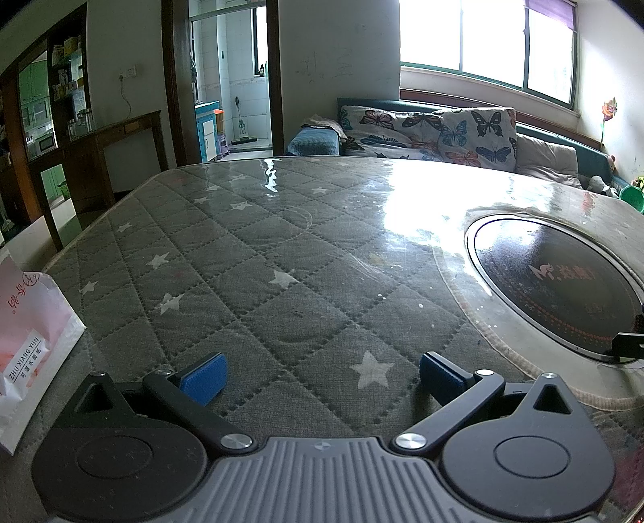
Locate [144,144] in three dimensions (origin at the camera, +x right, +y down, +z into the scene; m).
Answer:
(-1.388, -1.074, 1.828)

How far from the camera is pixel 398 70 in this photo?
1.54 m

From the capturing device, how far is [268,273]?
0.23 m

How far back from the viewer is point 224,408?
137 mm

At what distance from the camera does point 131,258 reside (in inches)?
10.03

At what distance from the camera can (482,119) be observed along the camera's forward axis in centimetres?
144.6

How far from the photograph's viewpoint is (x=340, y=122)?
5.305ft

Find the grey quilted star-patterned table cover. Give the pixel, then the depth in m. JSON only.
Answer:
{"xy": [226, 258], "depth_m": 0.249}

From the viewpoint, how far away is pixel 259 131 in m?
3.79

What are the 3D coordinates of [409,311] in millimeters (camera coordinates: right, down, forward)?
(57, 19, 194)

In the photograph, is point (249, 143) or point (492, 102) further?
point (249, 143)

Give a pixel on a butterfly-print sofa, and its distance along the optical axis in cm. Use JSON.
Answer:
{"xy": [435, 133], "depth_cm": 151.9}

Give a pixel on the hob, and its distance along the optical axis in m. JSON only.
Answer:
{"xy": [556, 290], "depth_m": 0.210}

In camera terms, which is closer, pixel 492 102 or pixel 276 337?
pixel 276 337

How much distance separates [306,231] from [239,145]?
158.81 inches

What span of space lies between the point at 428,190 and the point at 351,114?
4.805 feet

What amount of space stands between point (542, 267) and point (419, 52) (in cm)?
271.0

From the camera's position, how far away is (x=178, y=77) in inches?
62.97

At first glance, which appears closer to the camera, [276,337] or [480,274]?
[276,337]

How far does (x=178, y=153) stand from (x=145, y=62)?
0.84 meters
